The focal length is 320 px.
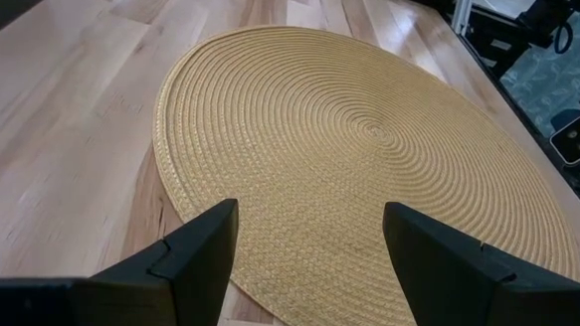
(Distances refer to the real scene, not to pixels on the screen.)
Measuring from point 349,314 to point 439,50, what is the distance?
0.467 m

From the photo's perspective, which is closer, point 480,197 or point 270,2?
point 480,197

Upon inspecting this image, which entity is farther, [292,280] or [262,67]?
[262,67]

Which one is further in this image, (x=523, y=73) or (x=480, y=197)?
(x=523, y=73)

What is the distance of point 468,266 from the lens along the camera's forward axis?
6.6 cm

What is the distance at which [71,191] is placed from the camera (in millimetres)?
173

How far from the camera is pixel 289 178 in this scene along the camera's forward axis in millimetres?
223

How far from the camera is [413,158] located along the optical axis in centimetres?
28.2

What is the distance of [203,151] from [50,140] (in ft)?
0.292

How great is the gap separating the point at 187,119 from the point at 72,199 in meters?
0.090

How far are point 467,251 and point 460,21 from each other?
675mm

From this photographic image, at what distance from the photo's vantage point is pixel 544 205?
29.7cm

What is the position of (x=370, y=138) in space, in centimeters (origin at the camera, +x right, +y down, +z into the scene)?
(7.0, -2.1, 28.3)

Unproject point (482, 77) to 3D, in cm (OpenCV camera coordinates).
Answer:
(29.1, -13.1, 48.6)

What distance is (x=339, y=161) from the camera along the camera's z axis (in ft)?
0.822

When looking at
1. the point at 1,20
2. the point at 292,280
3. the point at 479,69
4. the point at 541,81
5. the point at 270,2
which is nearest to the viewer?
the point at 292,280

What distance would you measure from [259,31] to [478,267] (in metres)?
0.339

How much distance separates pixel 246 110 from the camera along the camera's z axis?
0.844 ft

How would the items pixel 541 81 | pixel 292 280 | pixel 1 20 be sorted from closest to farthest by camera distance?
pixel 292 280 → pixel 1 20 → pixel 541 81

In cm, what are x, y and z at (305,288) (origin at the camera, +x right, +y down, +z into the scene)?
(0.9, 6.8, 17.5)

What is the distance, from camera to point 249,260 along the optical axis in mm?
176

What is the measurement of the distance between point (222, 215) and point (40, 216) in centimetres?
12.8

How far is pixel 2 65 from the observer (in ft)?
0.712
